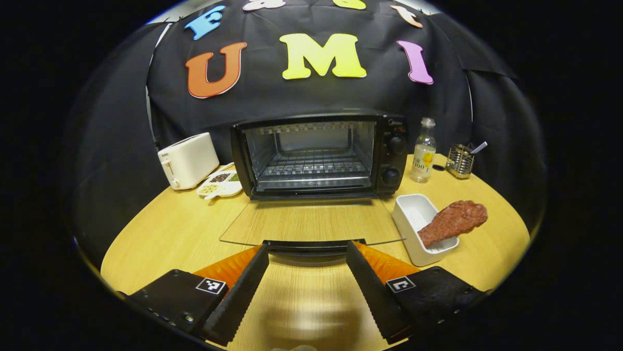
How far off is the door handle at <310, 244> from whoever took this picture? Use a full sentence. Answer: From where the picture was taken, the door handle at <310, 244> is about 18.2 cm away.
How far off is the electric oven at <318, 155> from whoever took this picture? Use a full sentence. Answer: From where the picture was taken, the electric oven at <318, 155> is about 44.9 cm away.
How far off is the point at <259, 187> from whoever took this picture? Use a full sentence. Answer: From where the picture was taken, the point at <259, 187> is about 32.8 cm away.
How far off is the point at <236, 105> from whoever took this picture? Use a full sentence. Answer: From where the picture was taken, the point at <236, 105> is about 52.0 cm away.
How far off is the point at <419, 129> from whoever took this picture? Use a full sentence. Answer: From where the picture was taken, the point at <419, 129> is about 58.2 cm away.
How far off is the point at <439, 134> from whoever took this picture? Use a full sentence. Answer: From where the picture was taken, the point at <439, 134> is about 58.7 cm away.
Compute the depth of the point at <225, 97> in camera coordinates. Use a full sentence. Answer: From the viewpoint of this photo, the point at <225, 97> is 50.2 cm away.
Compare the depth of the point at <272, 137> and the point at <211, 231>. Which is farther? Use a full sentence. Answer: Of the point at <272, 137> and the point at <211, 231>, the one sitting further away is the point at <272, 137>.
